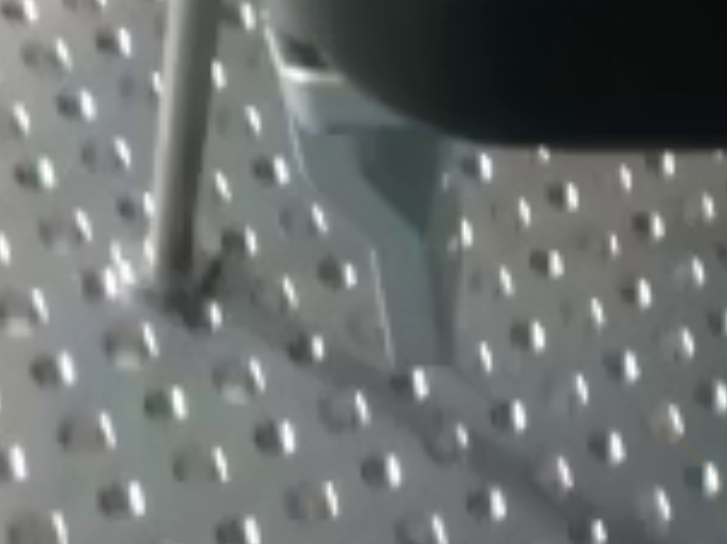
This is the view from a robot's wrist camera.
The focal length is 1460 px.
Along the camera's viewing axis, the spot at [324, 281] is 293 mm out.
A string stretched from the upright post at pixel [180, 45] to the spot at [324, 281] would measure 67 mm.
The upright post at pixel [180, 45] appears at a camera distance of 242 mm.
The spot at [411, 377] sits 280 mm from the camera.
The picture puts the spot at [613, 430] at a depth of 282 mm.
The depth of the spot at [84, 257] is 287 mm.
Out of the spot at [103, 483] and the spot at [233, 142], closest to the camera is the spot at [103, 483].
